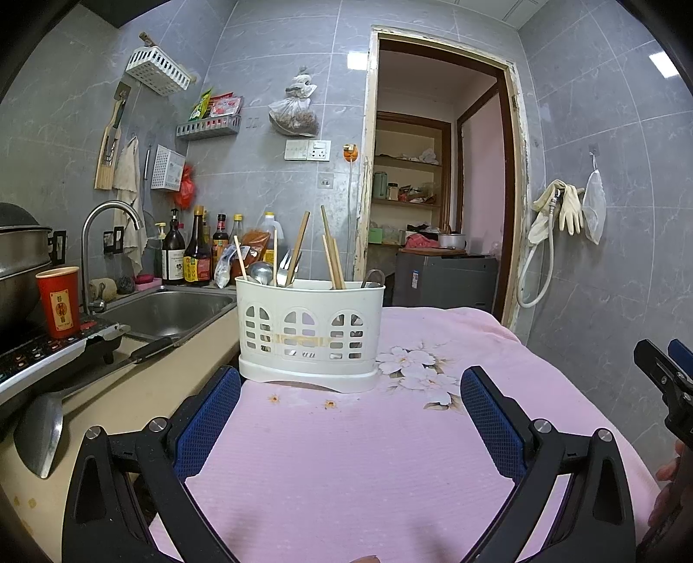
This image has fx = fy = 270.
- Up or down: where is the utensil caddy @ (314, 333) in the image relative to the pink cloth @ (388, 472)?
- Up
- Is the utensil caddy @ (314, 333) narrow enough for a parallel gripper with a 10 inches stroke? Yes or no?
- Yes
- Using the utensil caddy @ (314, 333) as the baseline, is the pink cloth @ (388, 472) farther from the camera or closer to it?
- Closer
